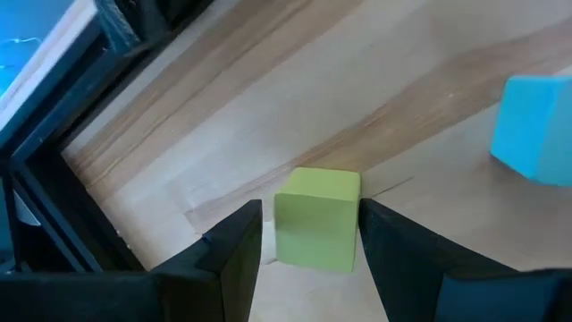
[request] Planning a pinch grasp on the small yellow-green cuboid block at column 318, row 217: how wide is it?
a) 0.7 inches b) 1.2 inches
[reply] b
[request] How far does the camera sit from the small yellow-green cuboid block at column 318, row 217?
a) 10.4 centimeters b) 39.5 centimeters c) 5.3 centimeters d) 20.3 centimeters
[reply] a
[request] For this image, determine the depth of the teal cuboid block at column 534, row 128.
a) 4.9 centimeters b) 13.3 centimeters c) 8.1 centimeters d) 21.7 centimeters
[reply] c
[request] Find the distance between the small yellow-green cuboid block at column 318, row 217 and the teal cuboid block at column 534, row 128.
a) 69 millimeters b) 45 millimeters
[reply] a
